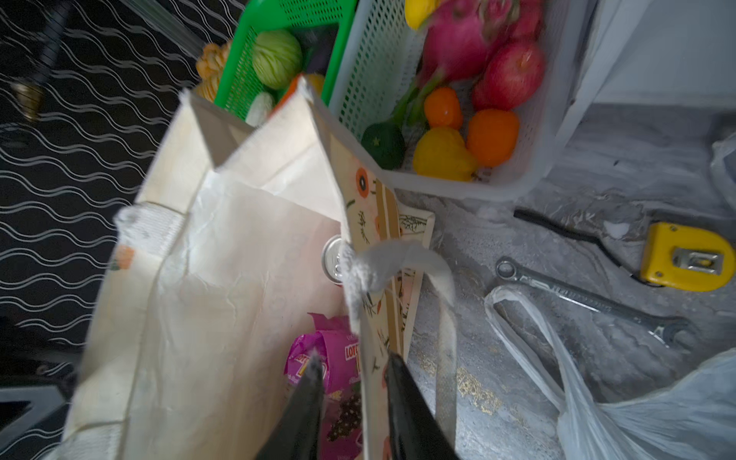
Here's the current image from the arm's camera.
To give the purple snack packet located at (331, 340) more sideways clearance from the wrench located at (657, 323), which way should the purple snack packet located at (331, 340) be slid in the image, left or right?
Left
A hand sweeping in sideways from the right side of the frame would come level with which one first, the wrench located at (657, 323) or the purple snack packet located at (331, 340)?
The wrench
